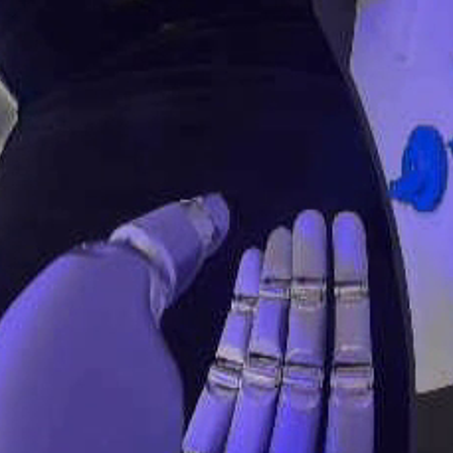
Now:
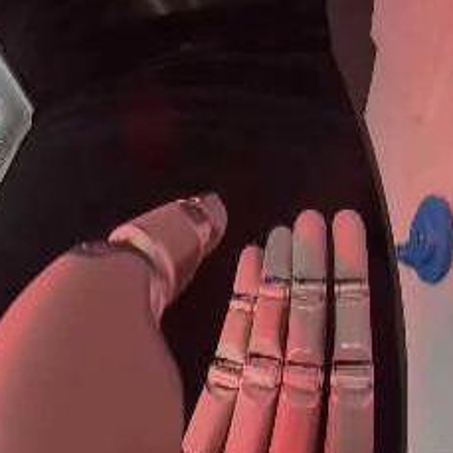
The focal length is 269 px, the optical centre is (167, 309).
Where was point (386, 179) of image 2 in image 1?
[374, 124]
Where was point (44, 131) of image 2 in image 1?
[30, 126]
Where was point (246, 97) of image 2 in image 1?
[230, 71]
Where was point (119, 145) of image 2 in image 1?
[106, 130]
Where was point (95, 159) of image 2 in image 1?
[83, 146]
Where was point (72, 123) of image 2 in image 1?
[57, 114]
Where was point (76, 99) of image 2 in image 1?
[60, 91]
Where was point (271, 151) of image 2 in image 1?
[259, 120]
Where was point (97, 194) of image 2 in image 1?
[87, 180]
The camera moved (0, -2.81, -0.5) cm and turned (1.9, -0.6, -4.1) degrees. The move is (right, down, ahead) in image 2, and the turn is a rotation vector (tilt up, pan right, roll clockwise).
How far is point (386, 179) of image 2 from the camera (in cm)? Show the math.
In image 1: (374, 124)
Lens distortion: too large to triangulate
Depth ≈ 26.2 cm
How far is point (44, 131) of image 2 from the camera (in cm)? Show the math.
In image 1: (30, 126)
Lens distortion: too large to triangulate
Depth ≈ 127.4 cm
